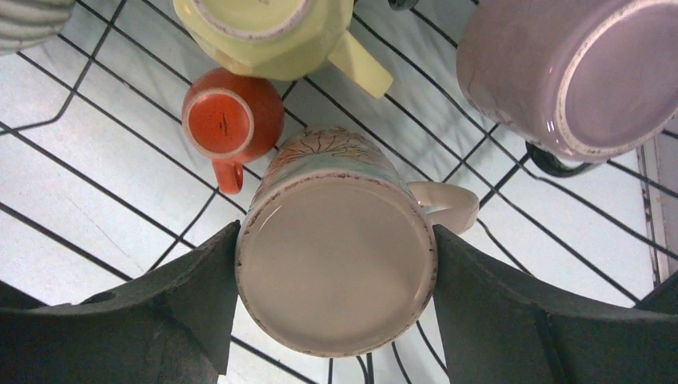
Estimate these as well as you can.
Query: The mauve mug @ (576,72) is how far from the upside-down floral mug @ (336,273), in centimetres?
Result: 13.3 centimetres
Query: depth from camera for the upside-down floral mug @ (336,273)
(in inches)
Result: It's 4.9 inches away.
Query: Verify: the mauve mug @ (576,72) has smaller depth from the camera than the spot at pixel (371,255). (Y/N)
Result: N
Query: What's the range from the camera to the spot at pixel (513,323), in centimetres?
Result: About 7.4 centimetres from the camera.
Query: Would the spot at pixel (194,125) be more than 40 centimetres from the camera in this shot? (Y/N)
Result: N
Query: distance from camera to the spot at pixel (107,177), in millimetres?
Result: Close to 276 millimetres.
